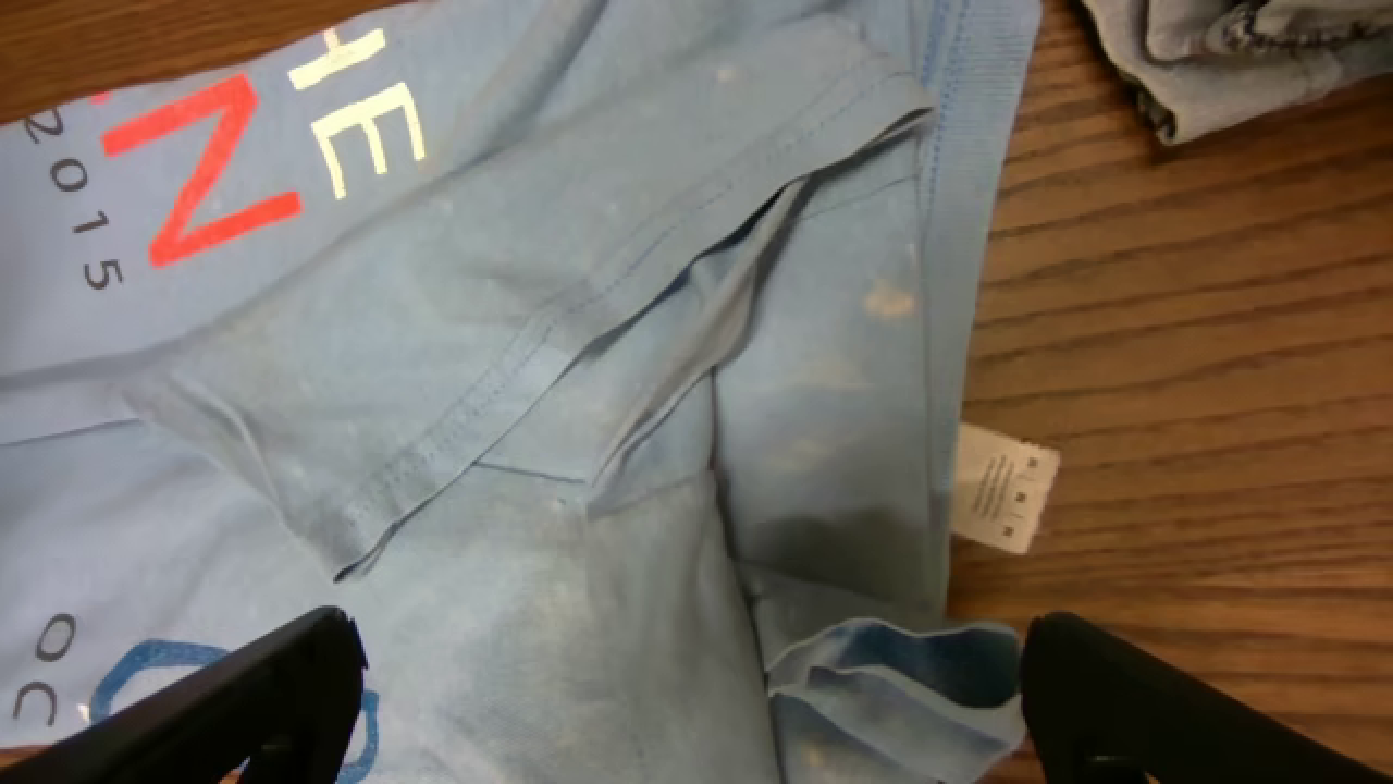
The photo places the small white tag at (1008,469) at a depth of 169 mm.
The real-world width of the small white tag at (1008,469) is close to 21 mm.
